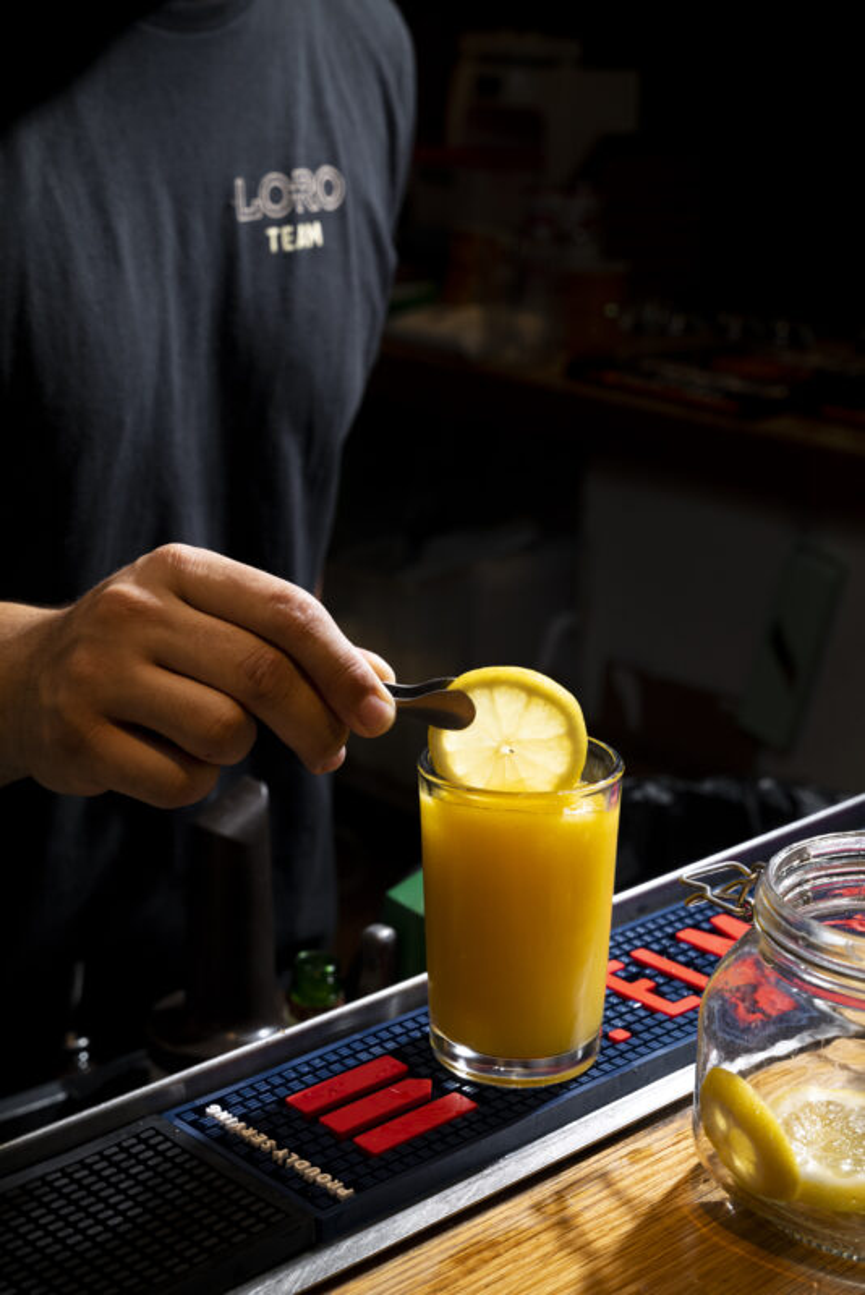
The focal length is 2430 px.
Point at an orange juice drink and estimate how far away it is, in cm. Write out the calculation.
Position in the image: (520, 921)
Edges: (507, 1083), (527, 792)
Size in pixels = sqrt((527 - 507)^2 + (1083 - 792)^2) = 292 px
True size: about 10.9 cm
Distance from the camera = focal length * true size / size in pixels = 2430 * 10.9 / 292 = 90.7 cm
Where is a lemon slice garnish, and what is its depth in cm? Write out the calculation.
Position in the image: (514, 734)
Edges: (430, 738), (585, 729)
Size in pixels = sqrt((585 - 430)^2 + (738 - 729)^2) = 155 px
True size: about 5.8 cm
Distance from the camera = focal length * true size / size in pixels = 2430 * 5.8 / 155 = 90.9 cm
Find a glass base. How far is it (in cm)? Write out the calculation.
Position in the image: (511, 1064)
Edges: (436, 1059), (587, 1067)
Size in pixels = sqrt((587 - 436)^2 + (1067 - 1059)^2) = 151 px
True size: about 5.7 cm
Distance from the camera = focal length * true size / size in pixels = 2430 * 5.7 / 151 = 91.7 cm
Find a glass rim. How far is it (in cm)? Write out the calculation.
Position in the image: (528, 795)
Edges: (421, 777), (622, 776)
Size in pixels = sqrt((622 - 421)^2 + (777 - 776)^2) = 201 px
True size: about 7.5 cm
Distance from the camera = focal length * true size / size in pixels = 2430 * 7.5 / 201 = 90.7 cm
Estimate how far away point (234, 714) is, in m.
0.870
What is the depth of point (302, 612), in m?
0.861
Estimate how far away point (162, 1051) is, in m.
1.024
